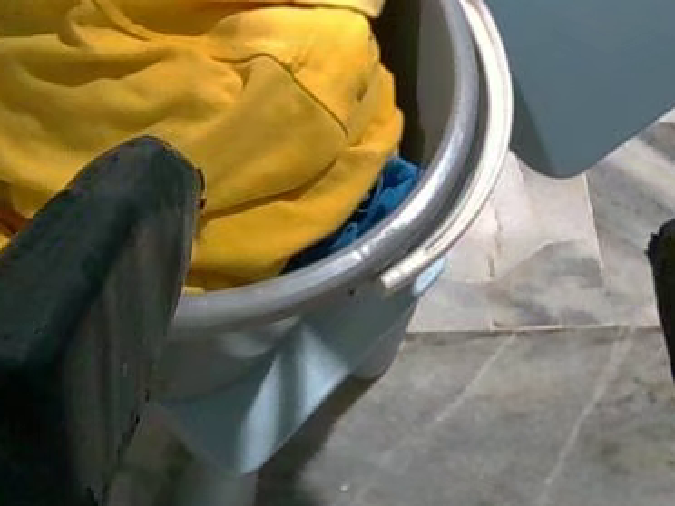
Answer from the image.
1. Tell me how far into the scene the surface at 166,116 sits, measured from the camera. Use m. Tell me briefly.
Around 0.293 metres.
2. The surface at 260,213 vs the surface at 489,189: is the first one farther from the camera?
No
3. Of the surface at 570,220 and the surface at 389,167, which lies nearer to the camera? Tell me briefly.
The surface at 389,167, by the look of it.
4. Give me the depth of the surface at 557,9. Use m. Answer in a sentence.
That's 0.433 metres.
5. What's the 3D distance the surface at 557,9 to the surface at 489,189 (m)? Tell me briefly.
About 0.147 metres apart.
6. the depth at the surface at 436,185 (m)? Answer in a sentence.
It's 0.345 metres away.
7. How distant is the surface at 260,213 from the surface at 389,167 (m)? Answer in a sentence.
It comes to 0.079 metres.
